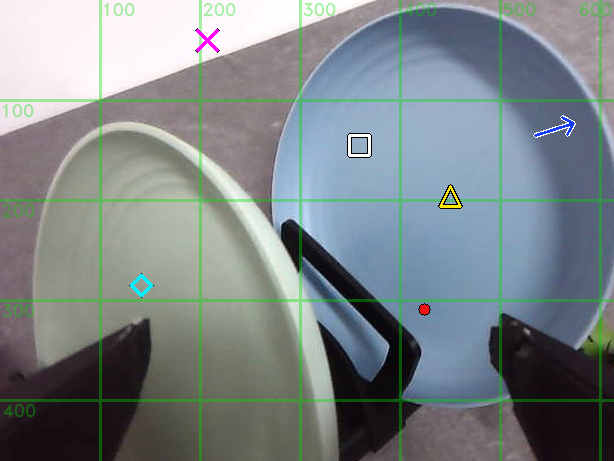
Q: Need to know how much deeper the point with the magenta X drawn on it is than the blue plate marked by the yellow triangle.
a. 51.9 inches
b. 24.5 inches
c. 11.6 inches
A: c.
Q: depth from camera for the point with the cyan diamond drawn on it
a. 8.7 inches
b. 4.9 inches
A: a.
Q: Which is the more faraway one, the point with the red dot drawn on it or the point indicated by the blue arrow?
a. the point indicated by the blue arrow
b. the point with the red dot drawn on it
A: b.
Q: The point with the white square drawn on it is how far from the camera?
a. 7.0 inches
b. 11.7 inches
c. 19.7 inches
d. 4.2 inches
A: b.
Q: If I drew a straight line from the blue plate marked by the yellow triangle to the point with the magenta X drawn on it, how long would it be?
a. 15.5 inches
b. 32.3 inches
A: a.
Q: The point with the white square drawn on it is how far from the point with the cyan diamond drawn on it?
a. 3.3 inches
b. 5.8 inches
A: b.
